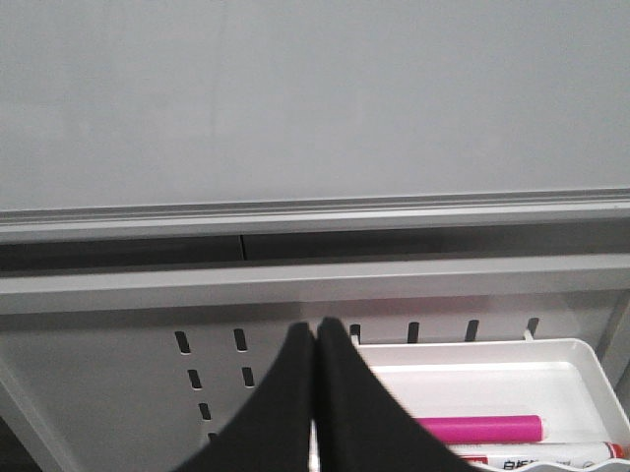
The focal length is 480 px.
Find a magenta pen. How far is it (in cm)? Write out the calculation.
Location: (479, 429)
Edge pixels: (479, 416), (480, 443)
Size in pixels = sqrt((480 - 479)^2 + (443 - 416)^2) = 27 px
True size ≈ 1.6 cm
Depth = focal length * true size / size in pixels = 480 * 1.6 / 27 = 28.4 cm
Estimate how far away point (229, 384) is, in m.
0.377
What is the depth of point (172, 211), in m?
0.264
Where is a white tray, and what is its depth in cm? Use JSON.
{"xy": [512, 378], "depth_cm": 33.5}
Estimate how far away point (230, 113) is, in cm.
23.1
